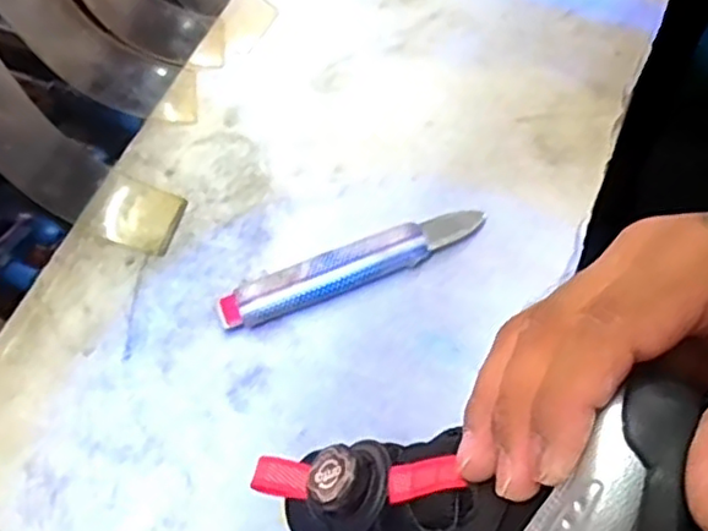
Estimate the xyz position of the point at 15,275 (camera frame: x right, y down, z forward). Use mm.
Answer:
(-228, 7, 496)

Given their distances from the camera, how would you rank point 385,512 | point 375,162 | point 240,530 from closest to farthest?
point 385,512
point 240,530
point 375,162

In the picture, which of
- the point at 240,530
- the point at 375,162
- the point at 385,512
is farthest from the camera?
the point at 375,162

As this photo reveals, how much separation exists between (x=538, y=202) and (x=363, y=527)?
0.26m

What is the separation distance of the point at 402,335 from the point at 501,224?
96 mm

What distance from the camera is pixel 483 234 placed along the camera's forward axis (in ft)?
1.48

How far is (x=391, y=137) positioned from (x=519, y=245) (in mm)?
110

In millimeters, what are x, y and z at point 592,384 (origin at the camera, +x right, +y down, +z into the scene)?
(68, 34, 210)

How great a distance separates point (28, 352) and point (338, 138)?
0.756 feet

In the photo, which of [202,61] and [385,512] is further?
[202,61]

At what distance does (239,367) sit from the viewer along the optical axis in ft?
1.38

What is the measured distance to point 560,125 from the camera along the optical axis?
1.586ft

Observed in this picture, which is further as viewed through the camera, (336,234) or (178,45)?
(178,45)

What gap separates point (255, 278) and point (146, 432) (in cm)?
10.8

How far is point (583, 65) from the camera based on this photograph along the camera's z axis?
1.654ft

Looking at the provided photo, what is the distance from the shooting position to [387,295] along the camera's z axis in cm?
43.1

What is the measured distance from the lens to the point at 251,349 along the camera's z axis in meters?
0.42

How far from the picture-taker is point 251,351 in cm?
42.3

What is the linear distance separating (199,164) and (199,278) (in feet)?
0.27

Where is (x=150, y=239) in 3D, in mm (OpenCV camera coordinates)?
(-125, -16, 453)

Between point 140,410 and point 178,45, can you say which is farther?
point 178,45

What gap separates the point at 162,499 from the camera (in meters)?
0.39

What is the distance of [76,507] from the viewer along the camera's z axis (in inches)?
15.36
